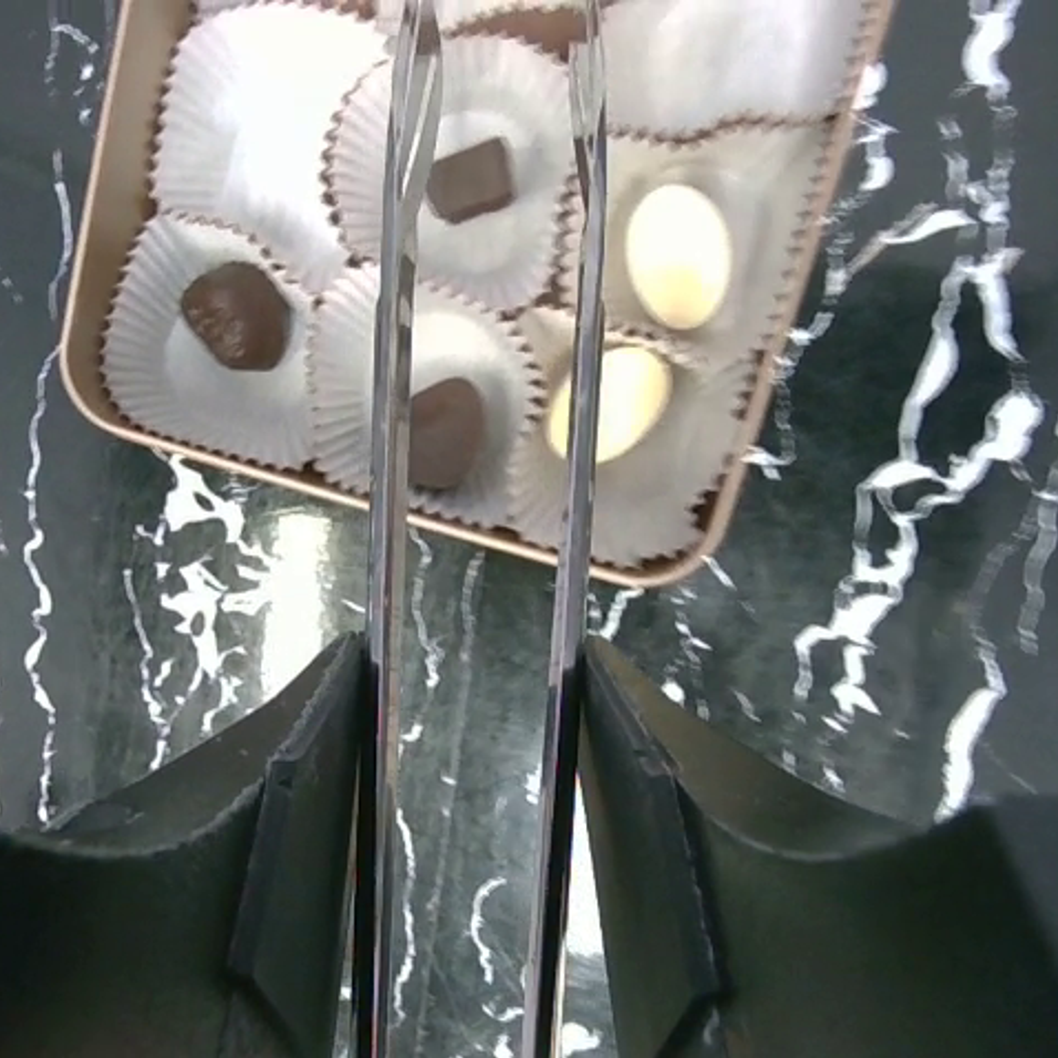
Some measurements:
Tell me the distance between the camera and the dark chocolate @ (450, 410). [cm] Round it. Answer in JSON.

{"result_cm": 26}

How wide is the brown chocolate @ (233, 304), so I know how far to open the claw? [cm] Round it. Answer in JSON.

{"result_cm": 3}

